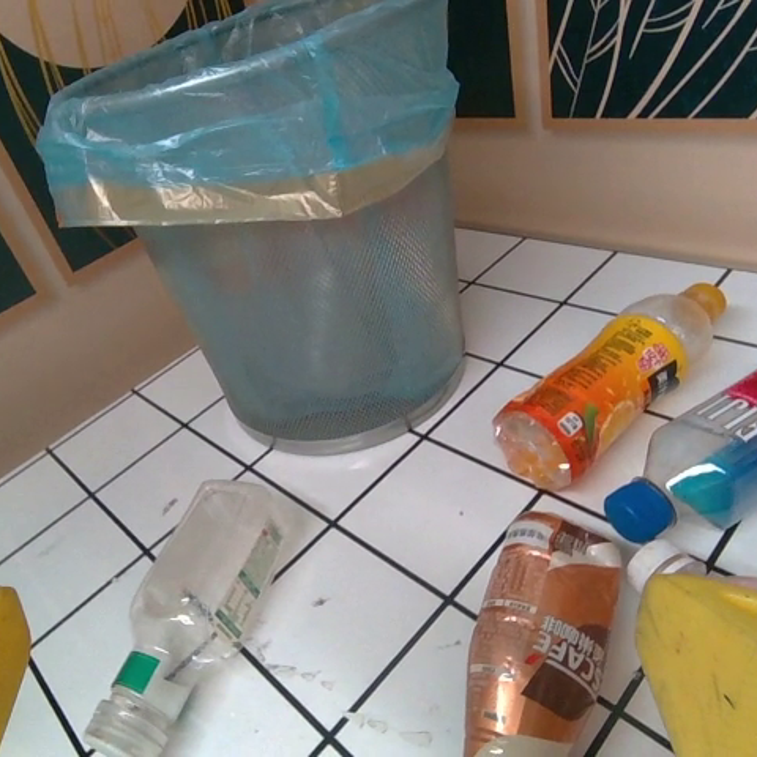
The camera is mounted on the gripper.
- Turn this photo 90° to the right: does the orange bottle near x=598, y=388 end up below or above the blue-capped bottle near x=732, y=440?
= above
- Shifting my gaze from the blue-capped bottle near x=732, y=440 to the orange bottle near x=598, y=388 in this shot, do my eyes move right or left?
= left
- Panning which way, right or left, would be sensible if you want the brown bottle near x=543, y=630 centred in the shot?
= right
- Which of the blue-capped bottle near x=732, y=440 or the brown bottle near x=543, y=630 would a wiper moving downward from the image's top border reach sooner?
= the blue-capped bottle
